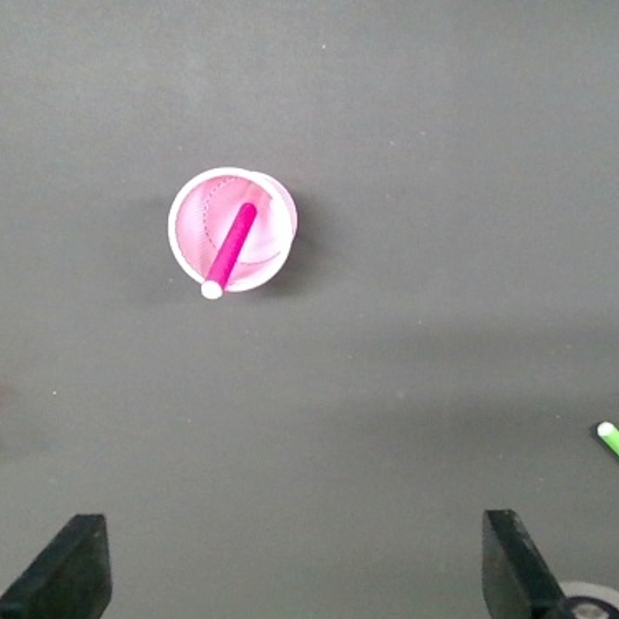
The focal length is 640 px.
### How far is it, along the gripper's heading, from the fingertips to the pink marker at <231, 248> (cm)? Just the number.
32.6

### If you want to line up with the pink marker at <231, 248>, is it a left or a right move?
left

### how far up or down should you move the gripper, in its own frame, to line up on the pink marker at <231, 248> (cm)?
up by 8.2

